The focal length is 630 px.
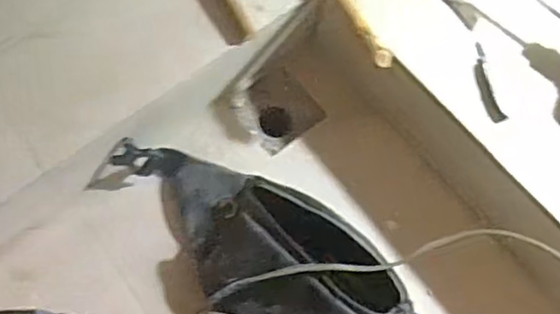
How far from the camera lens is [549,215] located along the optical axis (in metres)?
0.695

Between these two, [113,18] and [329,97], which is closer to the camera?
[113,18]

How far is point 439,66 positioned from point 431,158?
111 mm

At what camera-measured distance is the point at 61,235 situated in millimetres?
762

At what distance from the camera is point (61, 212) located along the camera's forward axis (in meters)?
0.766

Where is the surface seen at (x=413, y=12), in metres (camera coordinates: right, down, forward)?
(0.158, -0.173, 0.762)

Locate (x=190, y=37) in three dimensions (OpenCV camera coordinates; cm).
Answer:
(-11.5, -15.4, 79.5)

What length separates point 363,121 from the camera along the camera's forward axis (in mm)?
814

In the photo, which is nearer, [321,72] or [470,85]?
[470,85]

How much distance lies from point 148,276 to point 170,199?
9.8 cm

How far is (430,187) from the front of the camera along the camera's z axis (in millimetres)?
784

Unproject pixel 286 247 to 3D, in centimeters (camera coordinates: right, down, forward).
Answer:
(0.7, 9.7, 68.4)

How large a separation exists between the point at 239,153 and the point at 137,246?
0.173 m

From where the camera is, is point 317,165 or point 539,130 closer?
point 539,130

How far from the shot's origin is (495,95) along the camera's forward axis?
2.420 feet

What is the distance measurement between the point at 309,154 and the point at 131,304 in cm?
29.6

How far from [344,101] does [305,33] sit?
0.332 feet

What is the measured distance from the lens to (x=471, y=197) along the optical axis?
75.4cm

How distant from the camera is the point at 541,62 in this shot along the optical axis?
0.749 metres

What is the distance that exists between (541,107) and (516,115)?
3.3cm

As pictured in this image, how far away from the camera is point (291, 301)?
0.693 metres
